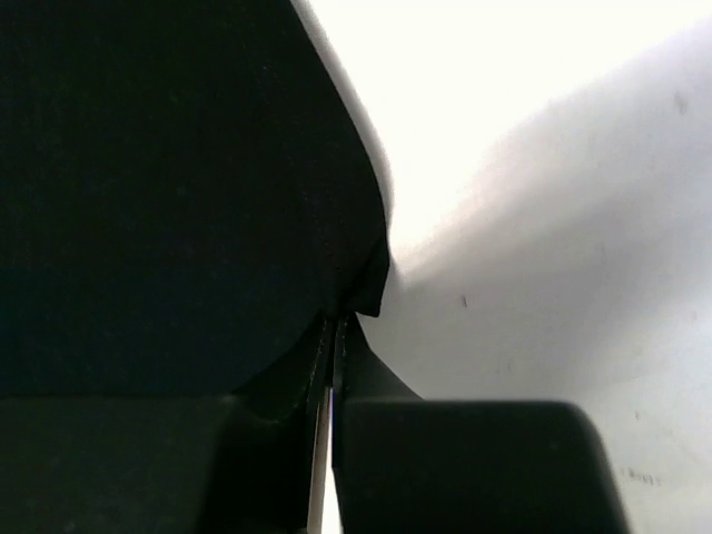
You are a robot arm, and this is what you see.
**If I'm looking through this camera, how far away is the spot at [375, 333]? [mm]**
148 millimeters

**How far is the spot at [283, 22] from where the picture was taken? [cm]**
11.9 centimeters

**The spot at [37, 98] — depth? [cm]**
14.8 centimeters

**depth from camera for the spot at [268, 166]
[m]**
0.134 meters

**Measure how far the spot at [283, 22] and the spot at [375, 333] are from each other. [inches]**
3.9 inches

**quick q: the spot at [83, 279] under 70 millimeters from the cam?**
No

